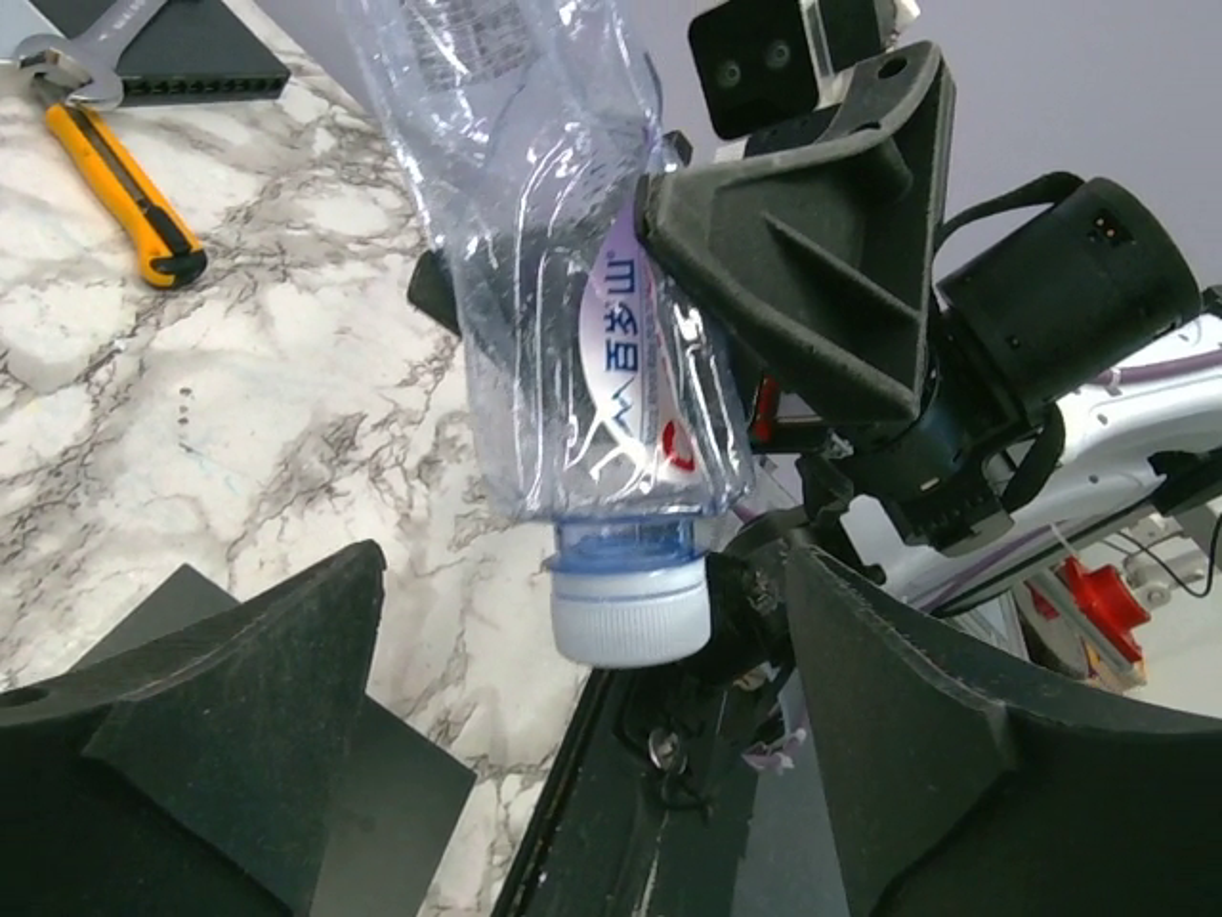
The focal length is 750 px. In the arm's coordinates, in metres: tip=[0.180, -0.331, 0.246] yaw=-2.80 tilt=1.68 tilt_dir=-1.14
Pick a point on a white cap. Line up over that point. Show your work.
White cap: pixel (642, 619)
Spot straight below the gripper: (583, 562)
Gap right in the picture ≈ 0.003 m
Gap up in the picture ≈ -0.020 m
Picture right, in the arm's axes = (cos(yaw), sin(yaw)) = (cos(-2.80), sin(-2.80)) = (-0.942, -0.335)
Picture up, in the arm's axes = (-sin(yaw), cos(yaw)) = (0.335, -0.942)
Move = gap right × picture right + gap up × picture up = 0.003 × (-0.942, -0.335) + (-0.020) × (0.335, -0.942) = (-0.010, 0.018) m
Target = tip + move = (0.180, -0.331) + (-0.010, 0.018) = (0.170, -0.313) m
Length of the move = √((-0.010)² + 0.018²) = 0.021 m
Lined up before the move (within 0.02 m)? 0.021 ≥ 0.02, so no
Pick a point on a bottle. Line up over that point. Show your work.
Bottle: pixel (520, 106)
Spot straight below the gripper: (583, 562)
Gap right in the picture ≈ -0.054 m
Gap up in the picture ≈ 0.043 m
Picture right, in the arm's axes = (cos(yaw), sin(yaw)) = (cos(-2.80), sin(-2.80)) = (-0.942, -0.335)
Picture up, in the arm's axes = (-sin(yaw), cos(yaw)) = (0.335, -0.942)
Move = gap right × picture right + gap up × picture up = -0.054 × (-0.942, -0.335) + 0.043 × (0.335, -0.942) = (0.065, -0.022) m
Target = tip + move = (0.180, -0.331) + (0.065, -0.022) = (0.245, -0.353) m
Length of the move = √(0.065² + (-0.022)²) = 0.069 m
Lined up before the move (within 0.02 m)? 0.069 ≥ 0.02, so no
